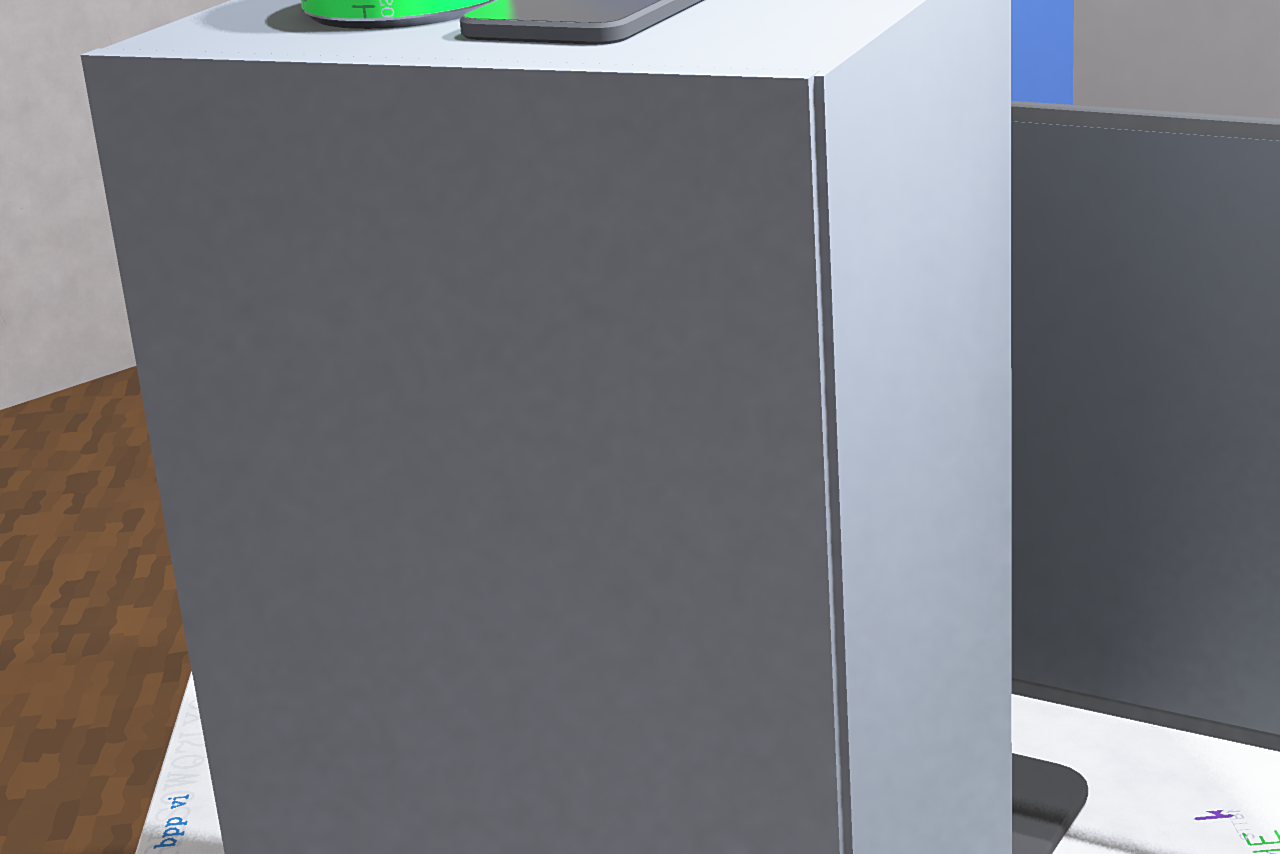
From the camera's point of view, is the surface at (x=1191, y=776) or the surface at (x=72, y=517) farther away? Reply in plain English.
Answer:
Between the surface at (x=72, y=517) and the surface at (x=1191, y=776), the one lying at greater depth is the surface at (x=72, y=517).
How much distance separates the camera from the surface at (x=942, y=666)? A rough figure will do. Reply in plain English.
Answer:
The distance between the lens and the surface at (x=942, y=666) is 917 mm.
Can you tell how far the surface at (x=1113, y=699) is from the camera? A rough figure will do. Reply in plain English.
Answer:
The z-distance from the camera to the surface at (x=1113, y=699) is 1174 mm.
what depth is the surface at (x=1246, y=206) at
A rough figure will do. Reply in plain English.
Answer:
The camera's distance to the surface at (x=1246, y=206) comes out to 1025 mm.
